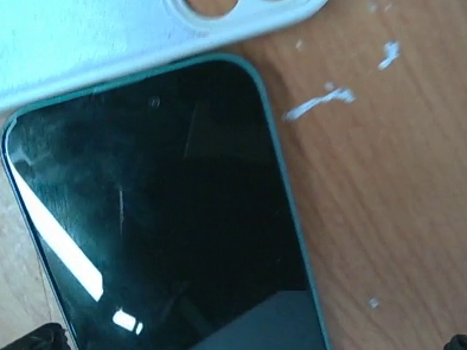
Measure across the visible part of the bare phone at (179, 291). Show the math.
Real span ≈ 7.1 cm
Edges: (68, 321), (306, 258)
Span in pixels = √((306 - 68)² + (321 - 258)²) = 246 px
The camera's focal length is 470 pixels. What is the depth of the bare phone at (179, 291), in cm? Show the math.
Depth = focal length · real span / span in pixels = 470 · 7.1 / 246 = 13.6 cm
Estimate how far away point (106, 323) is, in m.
0.134
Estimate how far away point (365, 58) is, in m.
0.131
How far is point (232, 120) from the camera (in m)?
0.123
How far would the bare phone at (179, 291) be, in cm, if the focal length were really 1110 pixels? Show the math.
Depth = focal length · real span / span in pixels = 1110 · 7.1 / 246 = 32.0 cm
